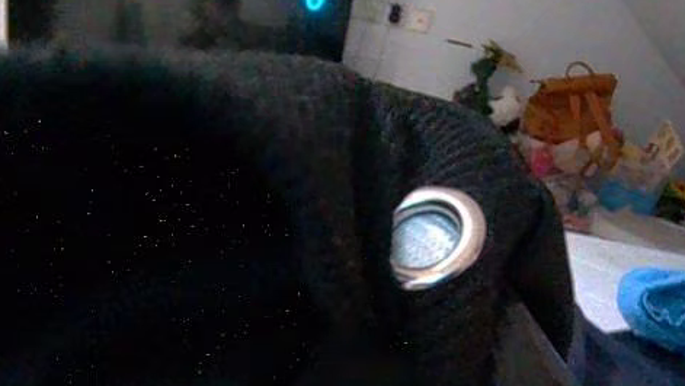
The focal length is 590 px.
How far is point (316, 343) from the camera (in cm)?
6.7
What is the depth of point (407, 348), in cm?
6.4
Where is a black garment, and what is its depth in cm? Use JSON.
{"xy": [131, 321], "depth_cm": 7.0}
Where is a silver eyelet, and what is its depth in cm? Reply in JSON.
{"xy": [439, 223], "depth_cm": 6.8}
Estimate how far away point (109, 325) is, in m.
0.069
